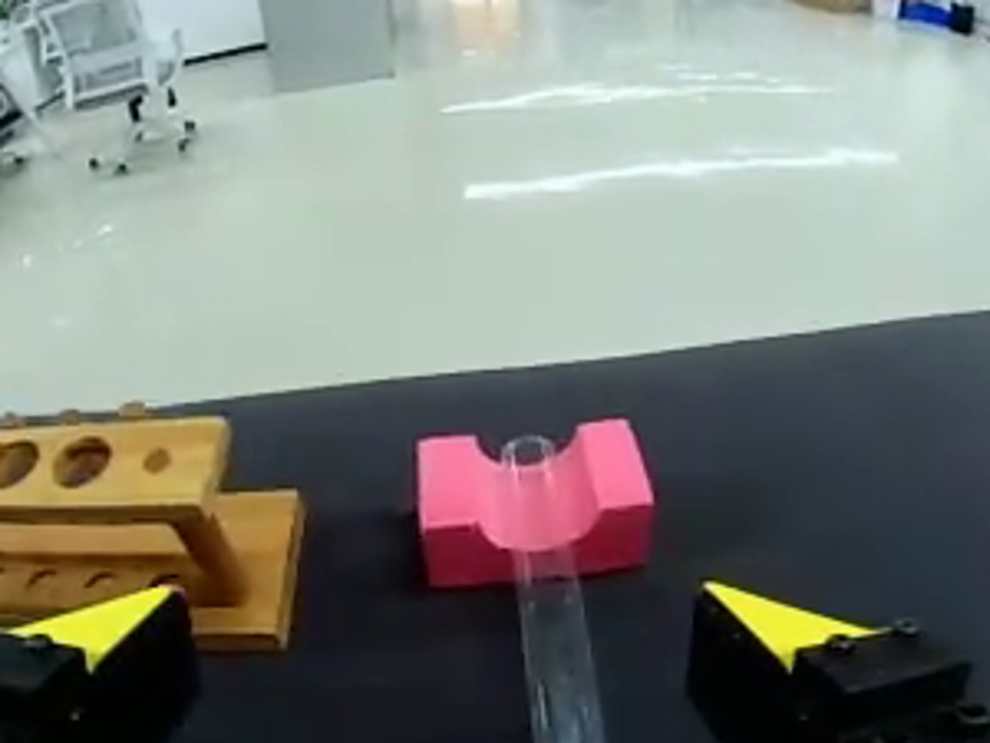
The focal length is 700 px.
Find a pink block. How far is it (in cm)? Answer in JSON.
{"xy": [592, 510], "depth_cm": 22.8}
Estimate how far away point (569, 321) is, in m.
1.767
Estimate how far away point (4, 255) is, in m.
2.413
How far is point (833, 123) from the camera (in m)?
2.782
